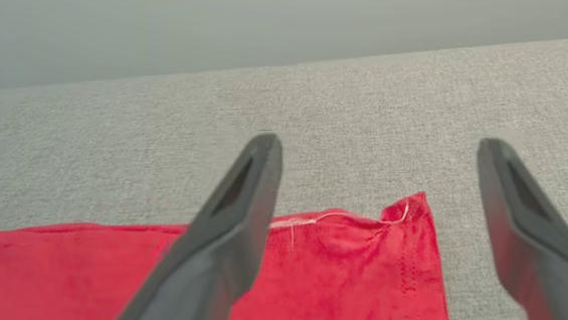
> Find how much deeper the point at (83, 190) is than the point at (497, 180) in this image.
0.241 m
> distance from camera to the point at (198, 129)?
0.364 m
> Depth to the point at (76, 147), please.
0.370 m
